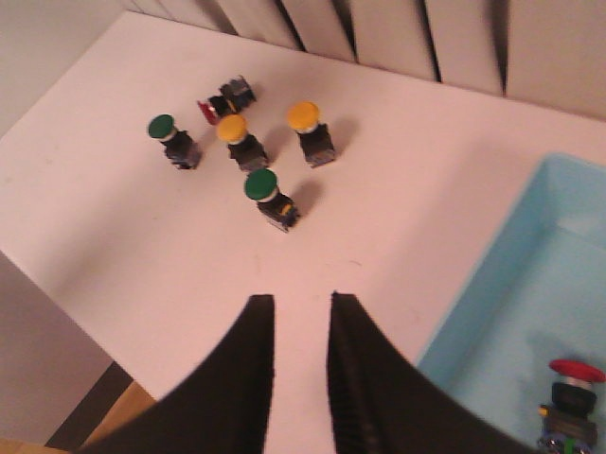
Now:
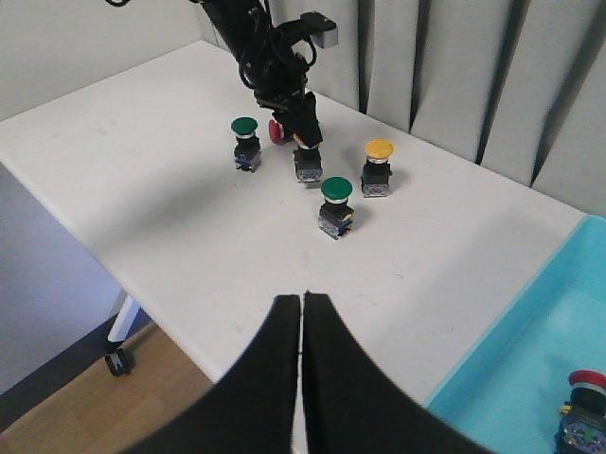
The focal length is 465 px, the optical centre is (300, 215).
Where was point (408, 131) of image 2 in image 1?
[354, 60]
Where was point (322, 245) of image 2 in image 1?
[273, 243]
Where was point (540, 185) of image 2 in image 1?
[513, 93]
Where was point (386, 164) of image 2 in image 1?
[321, 127]
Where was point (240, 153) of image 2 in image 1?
[172, 155]
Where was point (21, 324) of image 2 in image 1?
[75, 340]
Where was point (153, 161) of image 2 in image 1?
[97, 185]
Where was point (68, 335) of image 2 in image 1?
hidden
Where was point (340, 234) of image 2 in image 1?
[289, 225]
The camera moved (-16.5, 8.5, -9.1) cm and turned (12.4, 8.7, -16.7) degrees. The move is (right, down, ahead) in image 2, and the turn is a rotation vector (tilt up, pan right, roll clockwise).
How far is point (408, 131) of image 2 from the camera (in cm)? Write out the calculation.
In image 1: (354, 60)
Lens distortion: small
With the camera's turn undone = (354, 60) rotated by (-12.4, -8.7, 16.7) degrees = (309, 176)
Disparity in x = 309 - 408 = -99 px
Pixels from centre = 309 - 300 = 9 px
Depth = (focal length × move right - pixels from centre × move ahead) / disparity = (465 × (-16.5) - 9 × (-9.1)) / (-99) = (-7672.5 - (-81.9)) / (-99) = -7590.6 / (-99) = 76.7 cm
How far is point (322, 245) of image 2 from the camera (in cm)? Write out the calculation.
In image 1: (273, 243)
Lens distortion: small
With the camera's turn undone = (273, 243) rotated by (-12.4, -8.7, 16.7) degrees = (177, 327)
Disparity in x = 177 - 322 = -145 px
Pixels from centre = 177 - 300 = -123 px
Depth = (focal length × move right - pixels from centre × move ahead) / disparity = (465 × (-16.5) - (-123) × (-9.1)) / (-145) = (-7672.5 - 1119.3) / (-145) = -8791.8 / (-145) = 60.6 cm
